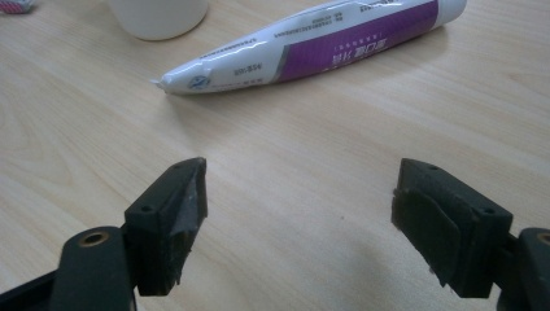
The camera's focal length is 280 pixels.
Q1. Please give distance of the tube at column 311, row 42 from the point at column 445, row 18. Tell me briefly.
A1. It comes to 9.3 cm.

